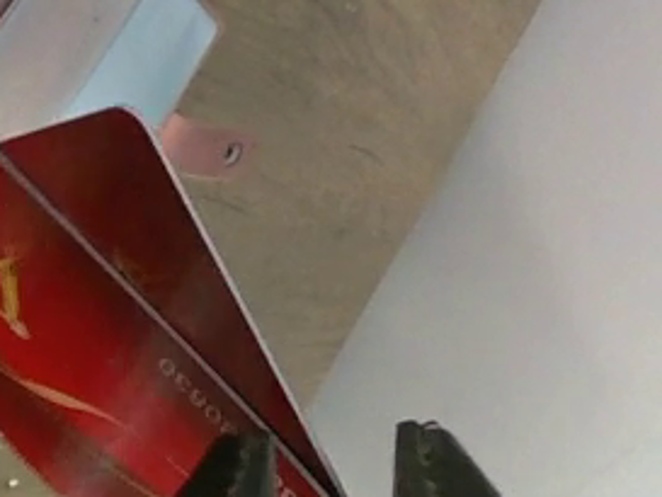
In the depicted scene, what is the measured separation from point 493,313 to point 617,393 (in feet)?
0.390

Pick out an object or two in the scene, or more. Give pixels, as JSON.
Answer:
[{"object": "red VIP card", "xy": [27, 272]}]

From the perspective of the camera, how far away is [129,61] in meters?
0.310

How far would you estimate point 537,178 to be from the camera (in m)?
0.827

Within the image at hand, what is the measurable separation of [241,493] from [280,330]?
1.859ft

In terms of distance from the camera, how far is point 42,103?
0.272m

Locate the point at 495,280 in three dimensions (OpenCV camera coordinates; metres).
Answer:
(0.142, 0.026, 0.832)

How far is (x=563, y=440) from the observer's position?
31.93 inches

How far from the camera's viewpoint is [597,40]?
0.818 meters

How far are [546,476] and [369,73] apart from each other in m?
0.431

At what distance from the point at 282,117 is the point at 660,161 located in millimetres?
448

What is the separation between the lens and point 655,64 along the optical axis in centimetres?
80.4

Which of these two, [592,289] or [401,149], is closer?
[401,149]

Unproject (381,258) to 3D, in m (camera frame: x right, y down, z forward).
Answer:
(0.041, 0.007, 0.770)

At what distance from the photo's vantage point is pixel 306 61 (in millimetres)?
456

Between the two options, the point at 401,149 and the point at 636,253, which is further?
the point at 636,253

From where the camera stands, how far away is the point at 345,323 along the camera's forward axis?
77.7 cm

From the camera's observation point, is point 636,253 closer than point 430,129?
No
